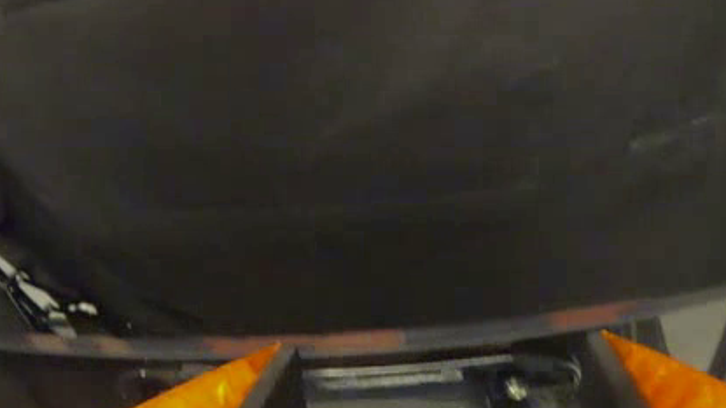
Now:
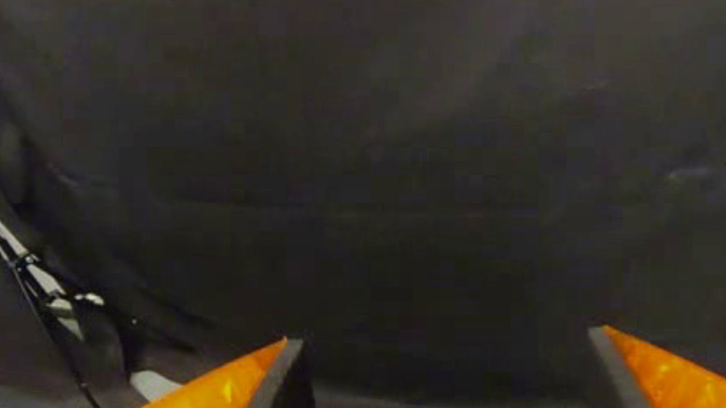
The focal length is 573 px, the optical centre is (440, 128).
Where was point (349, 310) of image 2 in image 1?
[334, 297]
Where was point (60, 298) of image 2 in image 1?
[54, 311]
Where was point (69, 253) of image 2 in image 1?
[56, 266]
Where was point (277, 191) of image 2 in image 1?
[248, 191]
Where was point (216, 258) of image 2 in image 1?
[198, 259]
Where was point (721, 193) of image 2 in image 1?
[685, 158]
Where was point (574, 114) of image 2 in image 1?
[530, 94]
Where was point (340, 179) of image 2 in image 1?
[307, 175]
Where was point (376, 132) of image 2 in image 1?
[337, 127]
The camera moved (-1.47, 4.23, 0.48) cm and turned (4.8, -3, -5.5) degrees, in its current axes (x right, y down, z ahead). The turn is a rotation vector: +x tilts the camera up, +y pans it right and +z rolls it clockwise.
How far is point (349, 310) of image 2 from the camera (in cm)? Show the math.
Same point in image 1: (334, 297)
Lens distortion: too large to triangulate
Depth ≈ 89.6 cm
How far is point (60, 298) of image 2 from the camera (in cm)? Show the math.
Same point in image 1: (54, 311)
Lens distortion: too large to triangulate
Depth ≈ 103.8 cm
